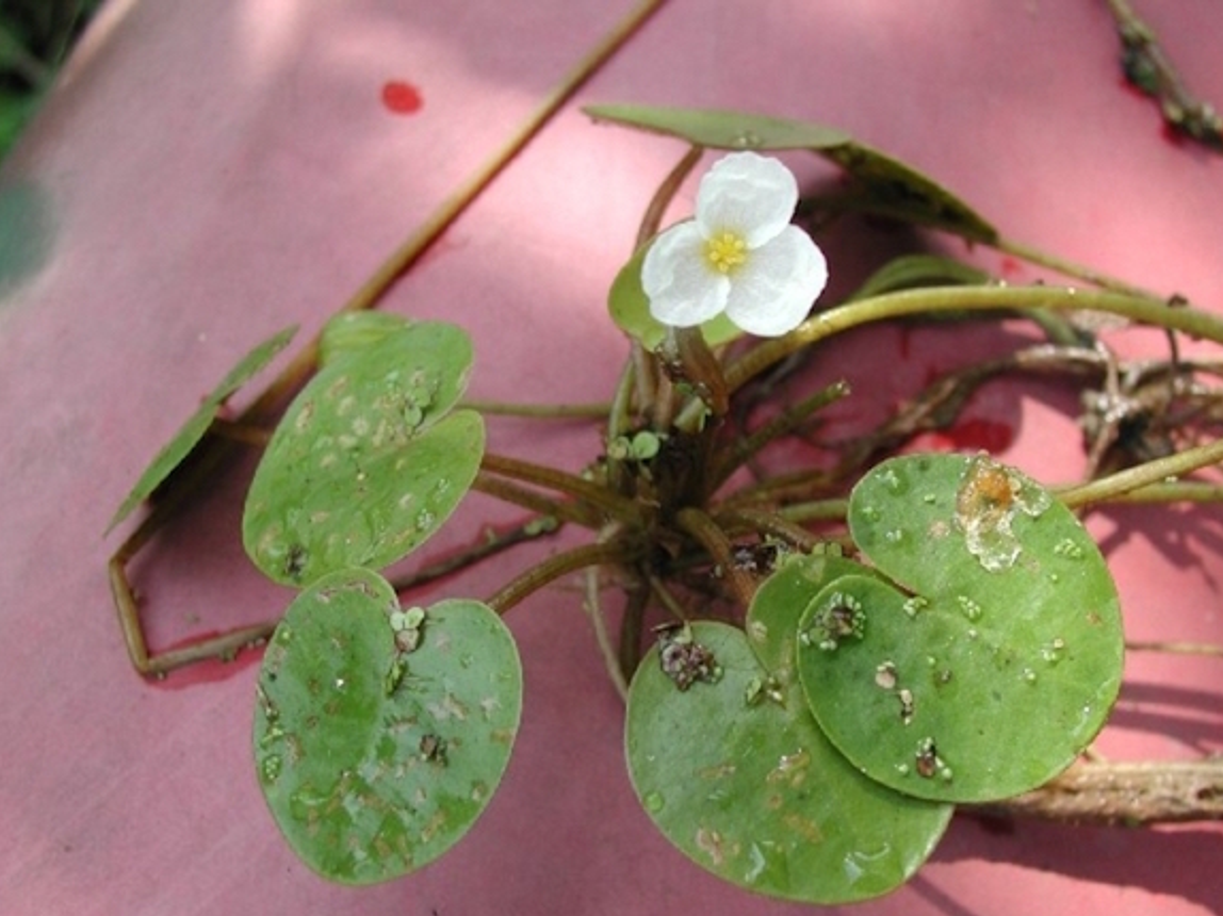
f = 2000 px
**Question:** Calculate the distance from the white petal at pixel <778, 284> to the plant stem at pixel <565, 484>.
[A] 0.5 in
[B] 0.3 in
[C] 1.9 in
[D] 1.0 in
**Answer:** C

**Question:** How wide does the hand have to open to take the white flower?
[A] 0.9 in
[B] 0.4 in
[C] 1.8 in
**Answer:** A

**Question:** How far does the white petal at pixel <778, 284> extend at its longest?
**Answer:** 0.5 in

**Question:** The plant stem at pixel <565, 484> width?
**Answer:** 0.1 in

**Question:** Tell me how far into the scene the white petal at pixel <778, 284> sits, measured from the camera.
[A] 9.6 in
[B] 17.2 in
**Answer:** A

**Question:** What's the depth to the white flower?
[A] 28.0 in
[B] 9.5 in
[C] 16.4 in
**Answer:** B

